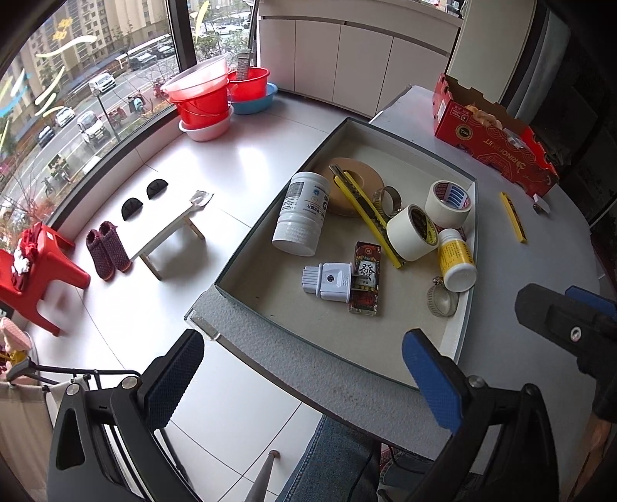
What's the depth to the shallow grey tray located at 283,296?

From the lens, the shallow grey tray located at 283,296 is about 20.6 centimetres away.

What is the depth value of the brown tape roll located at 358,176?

The brown tape roll located at 358,176 sits 25.0 centimetres from the camera.

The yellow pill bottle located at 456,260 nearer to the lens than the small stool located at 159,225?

yep

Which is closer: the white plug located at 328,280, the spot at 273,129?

Between the white plug located at 328,280 and the spot at 273,129, the one more in the foreground is the white plug located at 328,280.

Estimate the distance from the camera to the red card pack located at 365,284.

In camera coordinates, the red card pack located at 365,284 has a depth of 20.1 centimetres.

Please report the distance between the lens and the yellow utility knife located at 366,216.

The camera is separated from the yellow utility knife located at 366,216 by 22.1 centimetres.

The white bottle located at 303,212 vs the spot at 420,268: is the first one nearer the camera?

yep

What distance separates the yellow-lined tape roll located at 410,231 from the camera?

From the lens, the yellow-lined tape roll located at 410,231 is about 18.9 centimetres away.

